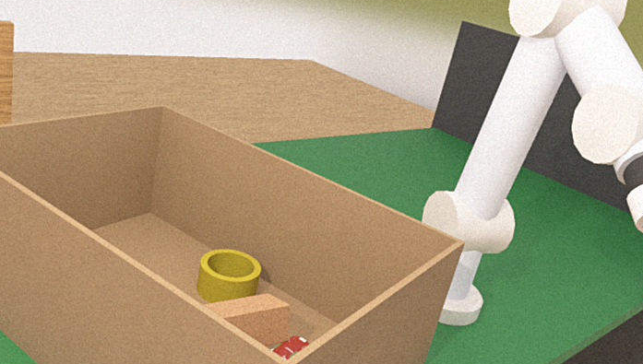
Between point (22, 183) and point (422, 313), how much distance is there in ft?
2.04

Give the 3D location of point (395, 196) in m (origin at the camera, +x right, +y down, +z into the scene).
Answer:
(0.184, 0.037, 1.562)

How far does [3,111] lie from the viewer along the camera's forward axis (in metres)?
2.17

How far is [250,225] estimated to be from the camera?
3.458 feet

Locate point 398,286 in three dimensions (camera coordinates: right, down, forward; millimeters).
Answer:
(85, 116, 698)

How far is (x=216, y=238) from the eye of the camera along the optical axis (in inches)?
43.56

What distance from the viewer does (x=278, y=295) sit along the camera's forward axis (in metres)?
1.03

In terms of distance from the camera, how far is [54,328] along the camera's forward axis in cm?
72.8

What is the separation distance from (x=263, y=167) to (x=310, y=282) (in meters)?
0.20

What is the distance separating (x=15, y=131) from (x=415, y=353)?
65.4 centimetres

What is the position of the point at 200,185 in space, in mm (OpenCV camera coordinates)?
(-216, 7, 1103)

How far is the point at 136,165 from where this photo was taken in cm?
111.7

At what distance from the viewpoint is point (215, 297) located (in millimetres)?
958

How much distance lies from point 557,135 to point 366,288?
124.9cm

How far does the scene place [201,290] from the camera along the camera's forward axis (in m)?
0.97

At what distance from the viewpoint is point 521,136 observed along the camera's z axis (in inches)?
37.13

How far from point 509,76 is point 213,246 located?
1.888ft

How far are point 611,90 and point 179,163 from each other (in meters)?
0.71
